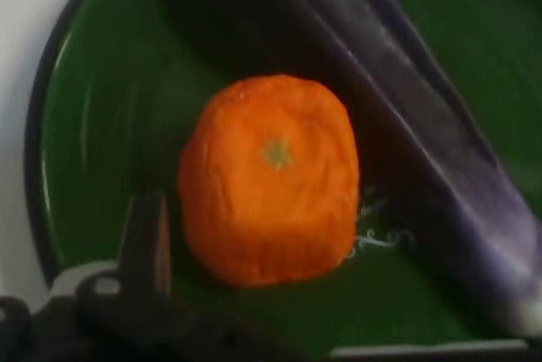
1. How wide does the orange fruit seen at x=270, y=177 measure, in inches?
2.4 in.
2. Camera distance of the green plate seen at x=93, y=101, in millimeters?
300 mm.
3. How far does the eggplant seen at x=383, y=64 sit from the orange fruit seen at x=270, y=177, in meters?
0.060 m.
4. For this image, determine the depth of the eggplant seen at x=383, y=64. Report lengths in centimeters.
28.8 cm.
